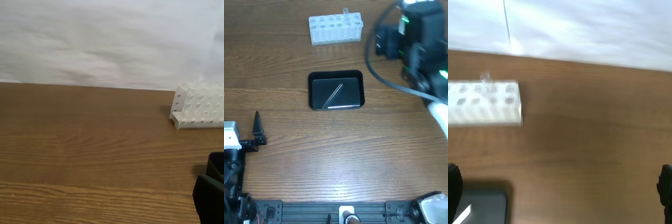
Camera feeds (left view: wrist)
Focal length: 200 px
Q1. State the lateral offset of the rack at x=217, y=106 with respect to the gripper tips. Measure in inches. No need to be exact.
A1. right 10 inches

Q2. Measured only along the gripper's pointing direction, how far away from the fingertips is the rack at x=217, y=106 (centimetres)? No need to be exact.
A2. about 34 centimetres

